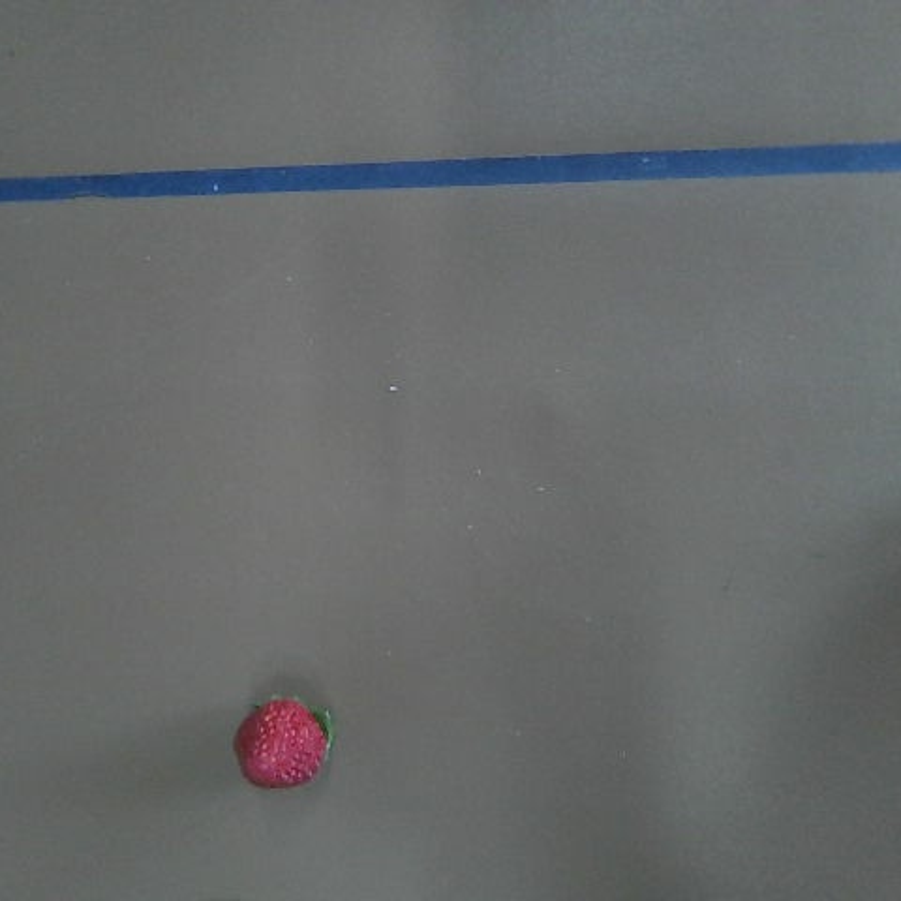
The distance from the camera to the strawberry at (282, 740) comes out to 0.302 m.
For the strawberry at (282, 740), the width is 0.034 m.
